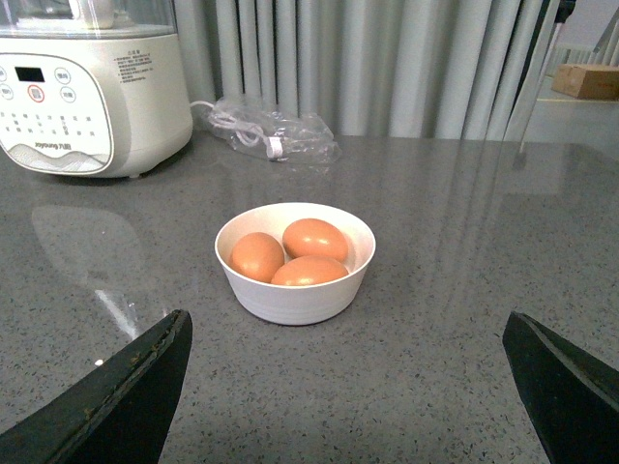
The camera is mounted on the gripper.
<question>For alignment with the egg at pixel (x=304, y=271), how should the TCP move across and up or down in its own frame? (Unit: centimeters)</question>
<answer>Left 1.3 cm, down 8.0 cm</answer>
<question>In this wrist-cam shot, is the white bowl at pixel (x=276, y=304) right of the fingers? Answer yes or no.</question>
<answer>No</answer>
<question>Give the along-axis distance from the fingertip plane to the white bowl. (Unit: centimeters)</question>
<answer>About 12.1 cm</answer>
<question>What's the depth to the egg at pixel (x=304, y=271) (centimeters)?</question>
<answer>About 25.9 cm</answer>
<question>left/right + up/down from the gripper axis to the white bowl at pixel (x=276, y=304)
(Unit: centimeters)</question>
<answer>Left 3.1 cm, down 9.5 cm</answer>
